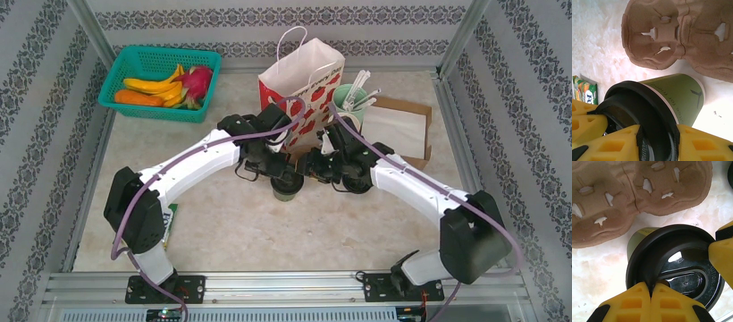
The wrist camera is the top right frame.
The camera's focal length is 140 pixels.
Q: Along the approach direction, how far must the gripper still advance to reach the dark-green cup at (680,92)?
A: 1.9 inches
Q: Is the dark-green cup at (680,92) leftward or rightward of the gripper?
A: right
